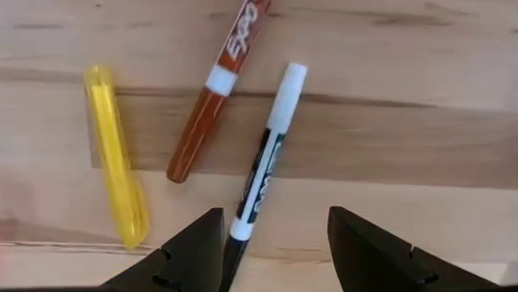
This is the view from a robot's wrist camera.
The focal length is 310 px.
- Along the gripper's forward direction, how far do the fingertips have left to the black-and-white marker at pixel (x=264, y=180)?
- 4.6 centimetres.
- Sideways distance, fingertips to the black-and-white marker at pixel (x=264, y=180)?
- 0.3 centimetres to the left.
